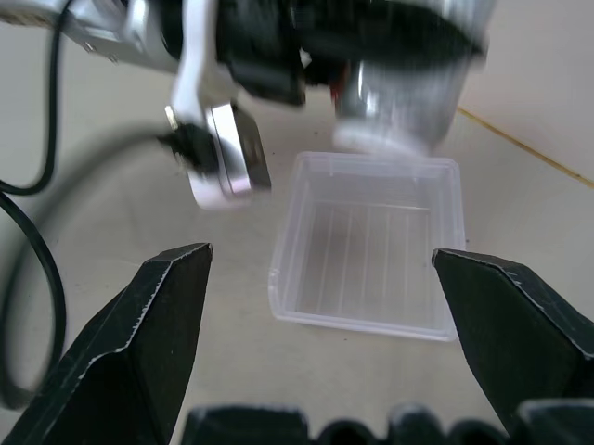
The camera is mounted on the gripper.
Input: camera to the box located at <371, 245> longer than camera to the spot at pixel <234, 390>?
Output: Yes
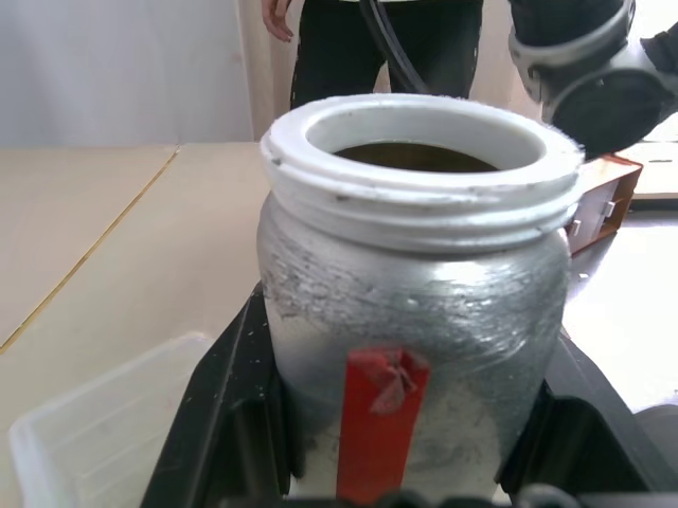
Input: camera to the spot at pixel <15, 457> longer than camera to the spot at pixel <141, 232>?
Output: No
